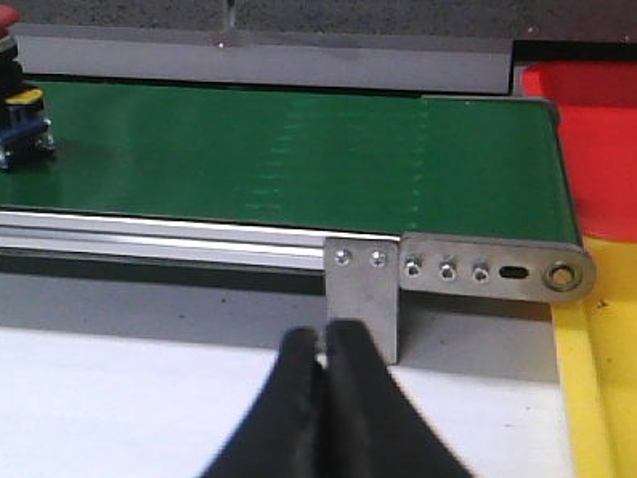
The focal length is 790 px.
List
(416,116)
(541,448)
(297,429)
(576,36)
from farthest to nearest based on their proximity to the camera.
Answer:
(576,36), (416,116), (541,448), (297,429)

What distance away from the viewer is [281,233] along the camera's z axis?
0.348 meters

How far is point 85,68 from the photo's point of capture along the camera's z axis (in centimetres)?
67.4

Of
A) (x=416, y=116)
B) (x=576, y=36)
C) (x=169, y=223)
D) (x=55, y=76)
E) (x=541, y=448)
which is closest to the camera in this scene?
(x=541, y=448)

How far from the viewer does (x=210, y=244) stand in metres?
0.356

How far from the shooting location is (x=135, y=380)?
37.2 cm

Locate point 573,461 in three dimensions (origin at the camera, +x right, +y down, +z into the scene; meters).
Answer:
(0.093, 0.080, 0.298)

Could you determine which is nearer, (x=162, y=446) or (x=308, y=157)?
(x=162, y=446)

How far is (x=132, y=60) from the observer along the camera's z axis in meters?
0.662

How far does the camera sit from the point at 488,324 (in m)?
0.396

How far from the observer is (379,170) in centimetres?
38.7

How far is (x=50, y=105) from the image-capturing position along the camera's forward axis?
468 millimetres

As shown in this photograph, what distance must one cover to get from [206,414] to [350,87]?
1.197 feet

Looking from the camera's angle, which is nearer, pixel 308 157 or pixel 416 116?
pixel 308 157

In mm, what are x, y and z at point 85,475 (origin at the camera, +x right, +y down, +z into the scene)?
(-93, 94, 328)

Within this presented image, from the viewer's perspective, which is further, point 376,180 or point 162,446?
point 376,180

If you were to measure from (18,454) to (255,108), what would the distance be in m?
0.222

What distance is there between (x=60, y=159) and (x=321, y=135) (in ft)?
0.450

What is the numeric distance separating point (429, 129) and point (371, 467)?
36.0cm

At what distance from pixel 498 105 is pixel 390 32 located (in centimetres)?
17.5

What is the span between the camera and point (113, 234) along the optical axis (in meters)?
0.361

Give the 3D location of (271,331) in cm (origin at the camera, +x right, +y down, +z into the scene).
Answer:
(-2.3, 4.6, 39.8)

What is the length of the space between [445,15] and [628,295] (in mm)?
270
